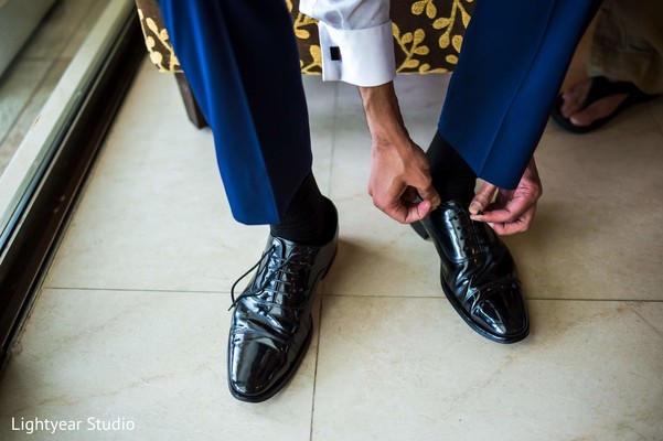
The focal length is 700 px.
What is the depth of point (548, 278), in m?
0.995
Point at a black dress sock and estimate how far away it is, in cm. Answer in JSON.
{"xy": [450, 171], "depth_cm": 92.7}
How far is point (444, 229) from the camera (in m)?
0.960
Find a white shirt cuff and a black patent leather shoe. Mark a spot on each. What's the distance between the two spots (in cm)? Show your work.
White shirt cuff: at (357, 54), depth ~ 76.0 cm
Black patent leather shoe: at (274, 318), depth ~ 91.2 cm
Difference in the image plane ~ 32.4 cm
Depth difference = 91.2 - 76.0 = 15.2 cm
Total distance = sqrt(difference in the image plane**2 + depth difference**2) = sqrt(32.4**2 + 15.2**2) = 35.8 cm
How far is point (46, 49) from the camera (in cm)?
129.5
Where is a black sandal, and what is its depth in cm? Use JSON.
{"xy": [595, 96], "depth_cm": 120.0}
